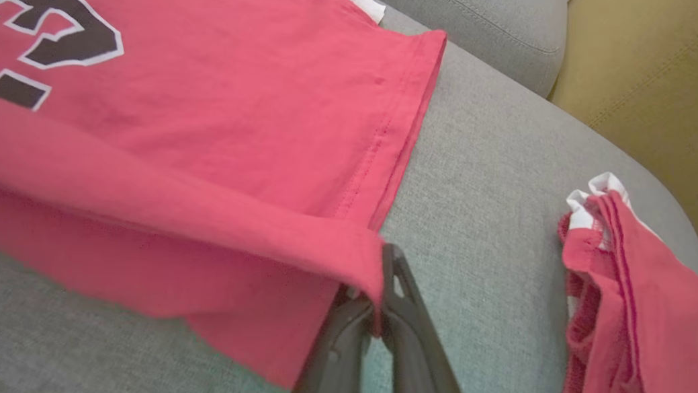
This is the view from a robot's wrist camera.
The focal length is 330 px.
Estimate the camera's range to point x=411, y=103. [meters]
0.203 m
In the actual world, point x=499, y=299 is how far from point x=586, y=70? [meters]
0.424 m
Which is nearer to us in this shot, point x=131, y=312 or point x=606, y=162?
point x=131, y=312
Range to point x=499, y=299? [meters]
0.160 m
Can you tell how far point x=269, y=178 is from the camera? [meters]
0.153 m
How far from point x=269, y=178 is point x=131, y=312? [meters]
0.073 m
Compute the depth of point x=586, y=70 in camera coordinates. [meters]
0.431 m
